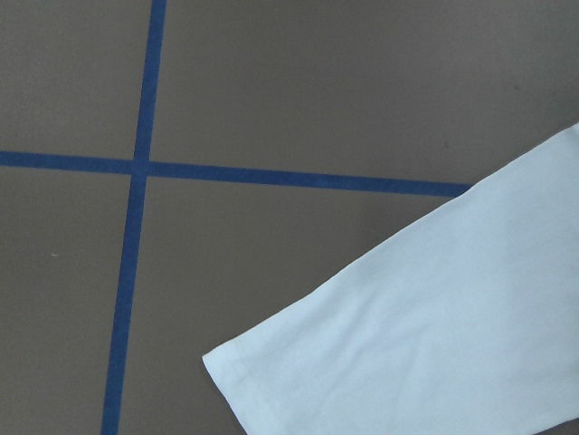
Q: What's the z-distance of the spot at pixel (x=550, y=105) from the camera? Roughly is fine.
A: About 302 millimeters
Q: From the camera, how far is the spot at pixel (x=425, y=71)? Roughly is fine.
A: About 299 millimeters
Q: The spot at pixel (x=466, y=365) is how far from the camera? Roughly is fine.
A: About 269 millimeters
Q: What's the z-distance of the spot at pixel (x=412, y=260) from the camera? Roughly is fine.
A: About 277 millimeters
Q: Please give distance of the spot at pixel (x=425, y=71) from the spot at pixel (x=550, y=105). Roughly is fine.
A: About 94 millimeters
